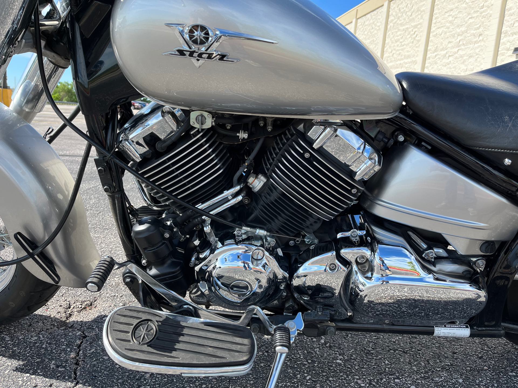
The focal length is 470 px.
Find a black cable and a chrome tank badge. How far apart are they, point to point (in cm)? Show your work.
Black cable: at (101, 147), depth ≈ 97.3 cm
Chrome tank badge: at (205, 43), depth ≈ 83.5 cm
Offset across the image ≈ 28.9 cm
Depth offset = 97.3 - 83.5 = 13.8 cm
Straight-line distance = sqrt(offset across the image^2 + depth offset^2) = sqrt(28.9^2 + 13.8^2) = 32.0 cm
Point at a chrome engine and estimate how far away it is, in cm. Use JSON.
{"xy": [293, 225], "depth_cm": 101.7}
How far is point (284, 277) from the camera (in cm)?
102.8
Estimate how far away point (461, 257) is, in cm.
102.9
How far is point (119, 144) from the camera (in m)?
0.958
